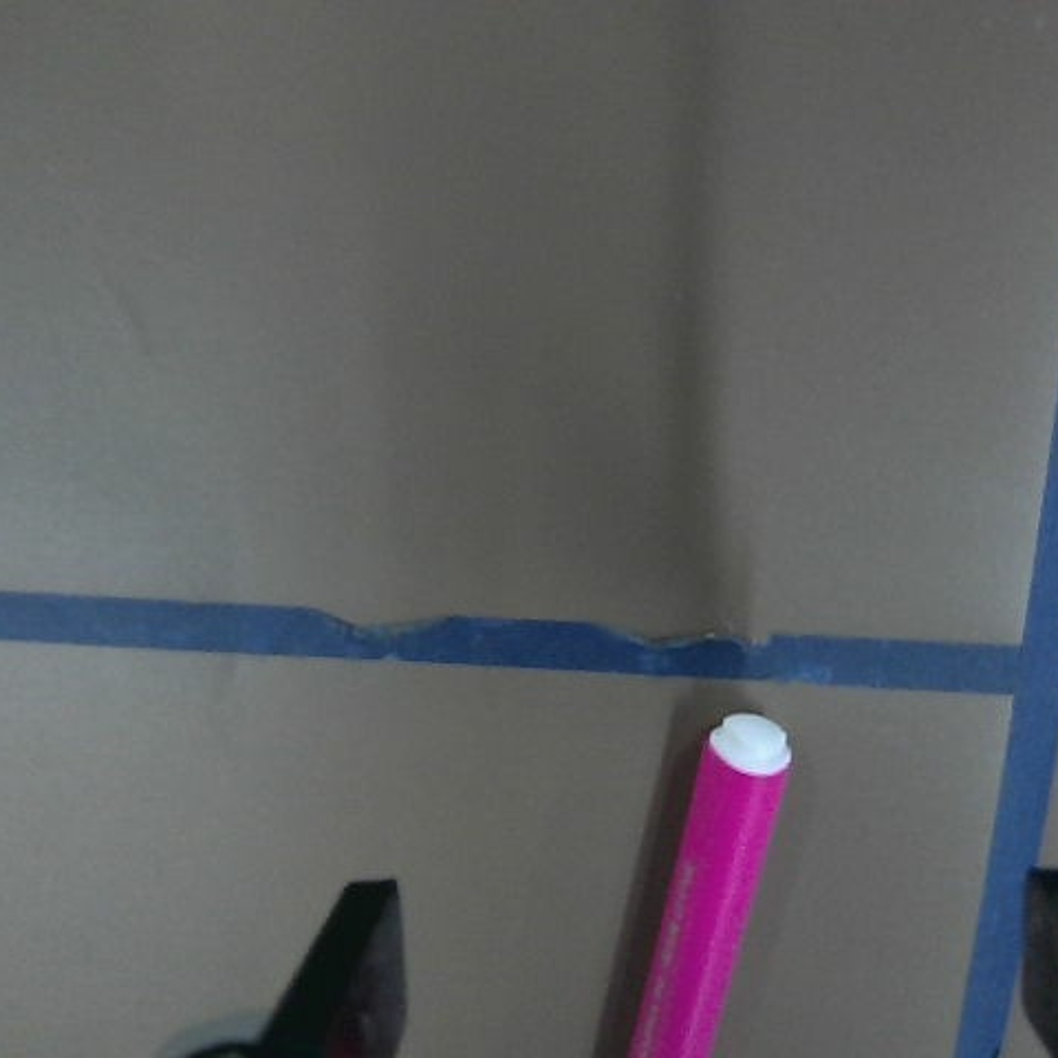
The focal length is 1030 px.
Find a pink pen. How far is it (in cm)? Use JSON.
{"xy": [741, 781], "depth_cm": 18.6}
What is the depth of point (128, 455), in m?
0.185
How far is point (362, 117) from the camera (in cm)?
17.0
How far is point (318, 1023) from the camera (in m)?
0.110
